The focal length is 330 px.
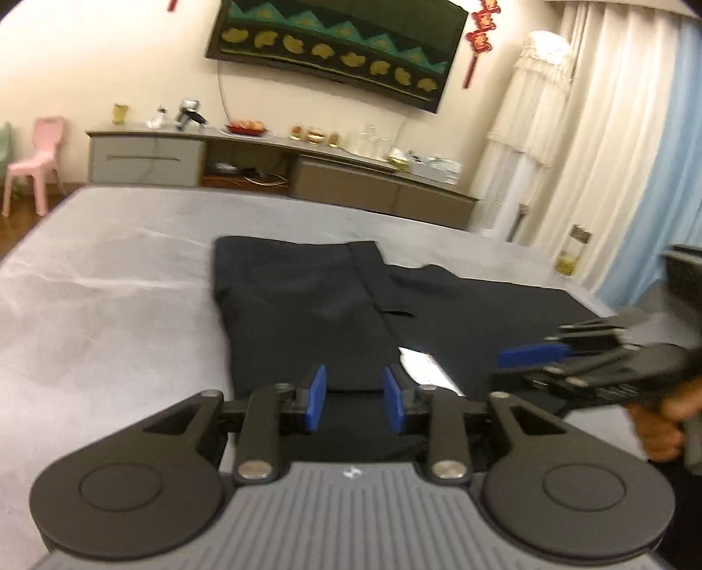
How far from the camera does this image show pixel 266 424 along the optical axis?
3.11 inches

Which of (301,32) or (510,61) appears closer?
(301,32)

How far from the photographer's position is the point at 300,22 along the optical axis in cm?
124.6

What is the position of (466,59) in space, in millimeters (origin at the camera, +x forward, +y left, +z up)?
(1704, -769, 1643)

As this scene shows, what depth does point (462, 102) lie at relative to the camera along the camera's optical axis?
1895mm

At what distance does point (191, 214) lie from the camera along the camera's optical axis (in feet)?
1.48

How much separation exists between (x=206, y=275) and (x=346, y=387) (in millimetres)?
209

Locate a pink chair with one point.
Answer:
(37, 158)

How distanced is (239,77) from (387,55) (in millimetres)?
844

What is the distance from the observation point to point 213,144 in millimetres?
1522

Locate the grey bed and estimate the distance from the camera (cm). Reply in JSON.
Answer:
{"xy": [110, 285], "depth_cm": 26.3}

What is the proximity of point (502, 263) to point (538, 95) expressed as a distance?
173.0cm

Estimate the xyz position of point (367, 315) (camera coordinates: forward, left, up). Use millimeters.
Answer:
(319, -13, -16)

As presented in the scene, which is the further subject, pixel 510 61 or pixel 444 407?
pixel 510 61

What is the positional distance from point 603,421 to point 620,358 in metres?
0.23

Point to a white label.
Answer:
(424,366)

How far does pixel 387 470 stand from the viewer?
0.06 meters

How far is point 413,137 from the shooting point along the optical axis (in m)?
1.95

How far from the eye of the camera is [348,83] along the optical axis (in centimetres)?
155.6

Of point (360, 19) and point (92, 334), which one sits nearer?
point (92, 334)

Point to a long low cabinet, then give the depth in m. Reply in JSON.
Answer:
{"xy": [281, 167], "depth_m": 1.700}
